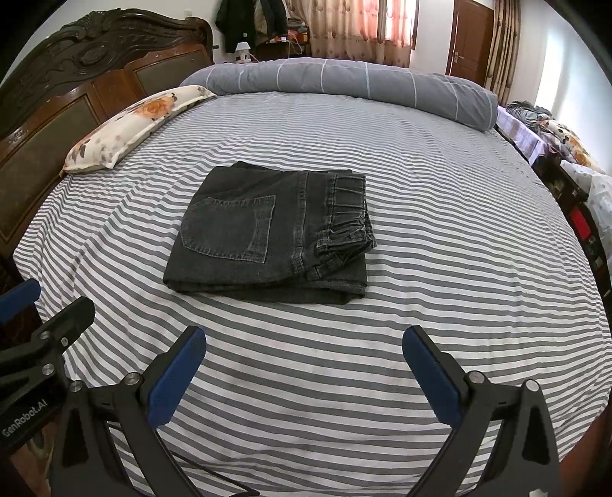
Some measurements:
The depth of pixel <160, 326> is 24 cm.
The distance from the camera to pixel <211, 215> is 31 cm.
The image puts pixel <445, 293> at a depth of 27 cm.
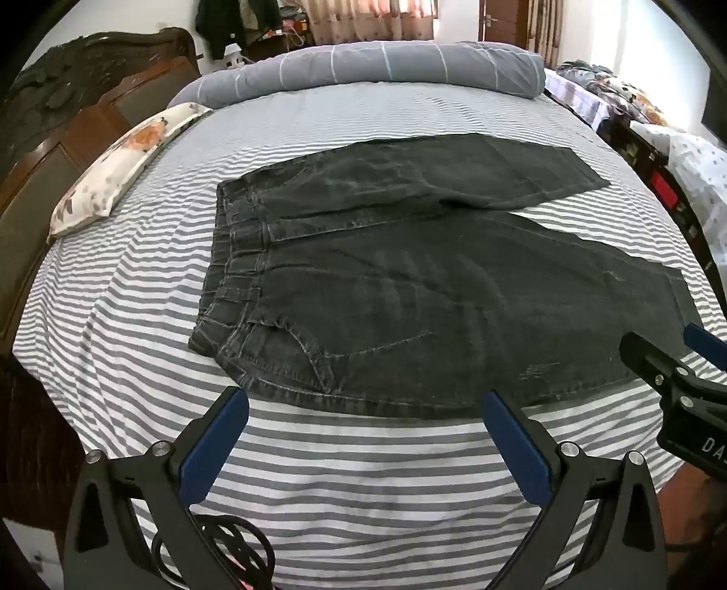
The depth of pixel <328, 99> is 64 cm.
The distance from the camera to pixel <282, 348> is 26 cm.
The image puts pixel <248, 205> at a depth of 37 cm.
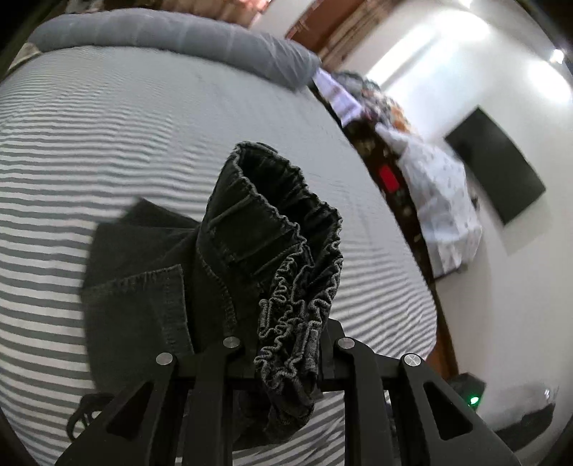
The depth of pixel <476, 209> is 124 cm.
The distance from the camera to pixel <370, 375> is 6 cm.
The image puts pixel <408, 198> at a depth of 141 cm.
